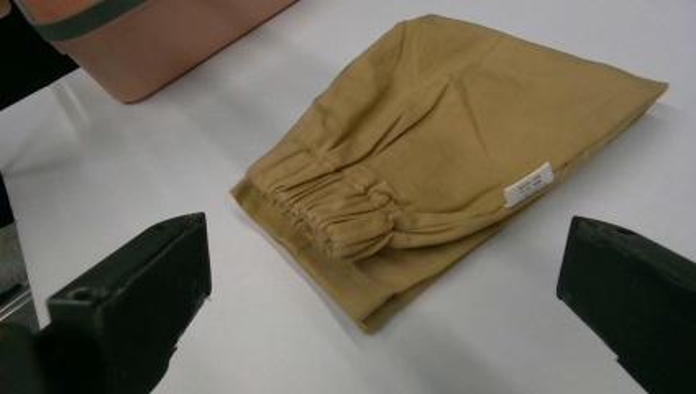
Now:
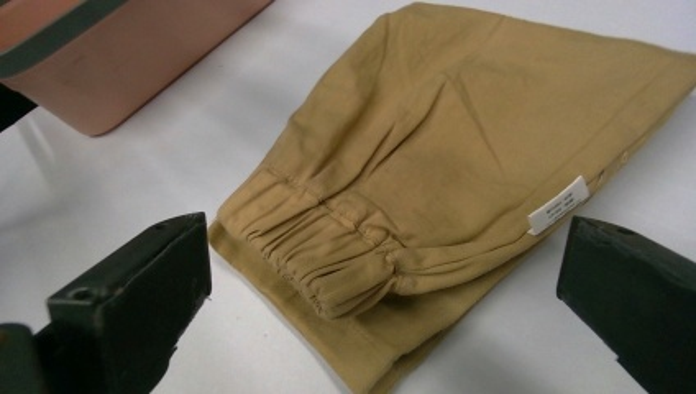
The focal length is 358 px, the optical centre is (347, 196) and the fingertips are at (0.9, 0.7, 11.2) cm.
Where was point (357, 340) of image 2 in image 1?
[357, 282]
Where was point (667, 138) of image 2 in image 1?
[624, 146]
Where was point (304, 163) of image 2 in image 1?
[325, 137]
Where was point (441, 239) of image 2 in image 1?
[434, 207]
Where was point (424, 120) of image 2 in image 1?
[428, 113]
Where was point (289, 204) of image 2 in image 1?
[310, 168]
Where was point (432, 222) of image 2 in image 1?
[427, 193]
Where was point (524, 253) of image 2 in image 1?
[500, 222]
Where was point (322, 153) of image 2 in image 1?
[341, 131]
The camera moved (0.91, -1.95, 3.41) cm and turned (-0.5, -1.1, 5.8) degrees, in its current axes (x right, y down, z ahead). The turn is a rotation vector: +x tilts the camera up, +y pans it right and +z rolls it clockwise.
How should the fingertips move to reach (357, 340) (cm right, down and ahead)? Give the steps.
In image 1: (357, 282)
Lens distortion: small
With the camera's turn undone = (357, 282) rotated by (0.5, 1.1, -5.8) degrees = (372, 277)
Shift in y = 277 - 340 = -63 px
Pixels from centre = 277 - 196 = 81 px
Depth = (focal length · move down - pixels from centre · move ahead) / shift = (358 · (-1.95) - 81 · 3.41) / (-63) = (-698.1 - 276.21) / (-63) = -974.31 / (-63) = 15.5 cm
Right of the camera = (x - centre x) · depth / focal length = (357 - 347) · 15.5 / 358 = 0.4 cm
Down from the camera = (y - centre y) · depth / focal length = (340 - 196) · 15.5 / 358 = 6.2 cm
From the fingertips = (right, down, depth) - fingertips = (0.4, 6.2, 15.5) - (0.9, 0.7, 11.2) = (-0.5, 5.5, 4.3) cm
Would the fingertips close on that exact spot? no
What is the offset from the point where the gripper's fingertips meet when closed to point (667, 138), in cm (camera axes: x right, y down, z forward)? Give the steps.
In image 1: (624, 146)
Lens distortion: small
With the camera's turn undone = (624, 146) rotated by (0.5, 1.1, -5.8) degrees = (629, 113)
Shift in x = 629 - 667 = -38 px
Pixels from centre = 629 - 347 = 282 px
Depth = (focal length · move right - pixels from centre · move ahead) / shift = (358 · 0.91 - 282 · 3.41) / (-38) = (325.78 - 961.62) / (-38) = -635.84 / (-38) = 16.7 cm
Right of the camera ≈ 15.1 cm
Down from the camera ≈ -2.7 cm
From the fingertips = (right, down, depth) - fingertips = (15.1, -2.7, 16.7) - (0.9, 0.7, 11.2) = (14.2, -3.4, 5.5) cm
Would the fingertips close on that exact spot? no
